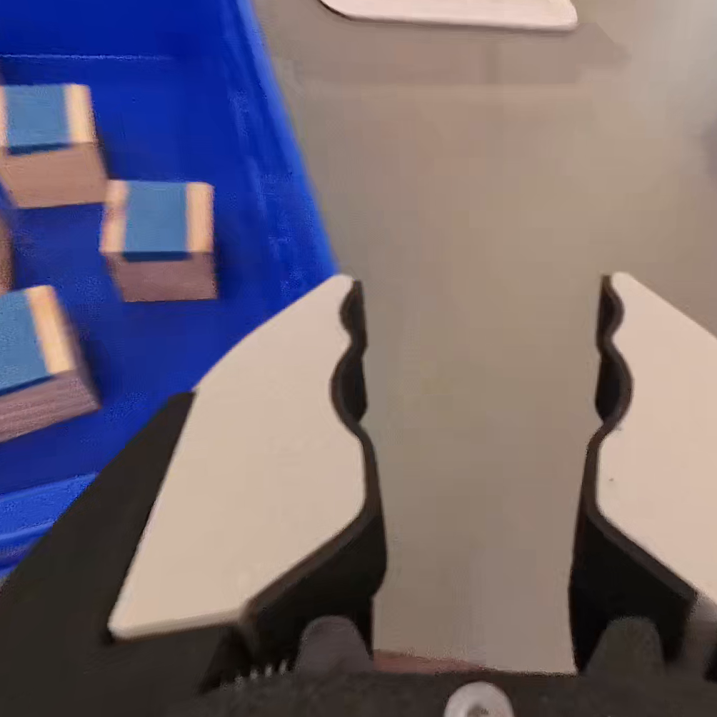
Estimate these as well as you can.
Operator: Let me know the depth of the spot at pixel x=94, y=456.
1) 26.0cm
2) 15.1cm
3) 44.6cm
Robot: 1
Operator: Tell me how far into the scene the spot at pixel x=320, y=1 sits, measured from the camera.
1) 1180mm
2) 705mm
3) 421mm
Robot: 3
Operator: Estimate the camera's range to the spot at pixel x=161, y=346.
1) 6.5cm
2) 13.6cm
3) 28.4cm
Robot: 3
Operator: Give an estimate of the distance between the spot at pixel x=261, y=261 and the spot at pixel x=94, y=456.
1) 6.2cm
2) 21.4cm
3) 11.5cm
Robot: 3
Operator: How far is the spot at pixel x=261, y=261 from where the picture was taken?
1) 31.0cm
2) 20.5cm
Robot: 1
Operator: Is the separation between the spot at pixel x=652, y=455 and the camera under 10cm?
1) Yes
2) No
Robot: 1
